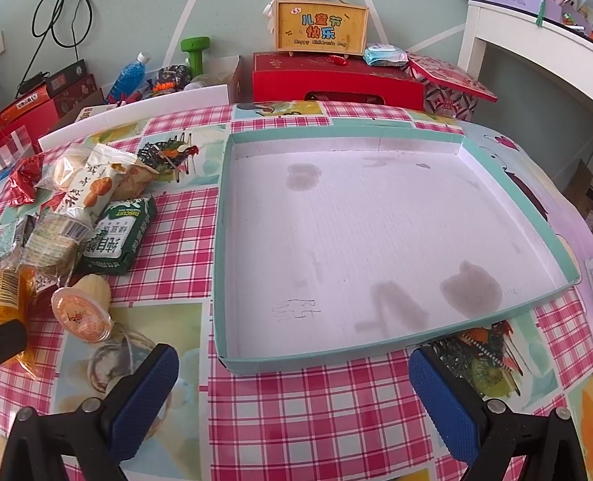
Input: At which pixel can you see a teal-rimmed tray, and how far away, in cm?
Output: (377,347), 13 cm
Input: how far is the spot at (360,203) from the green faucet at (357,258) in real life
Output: Not visible.
Input: Quick check: how far is the green dumbbell at (195,54) from the spot at (474,208)?
Output: 67 cm.
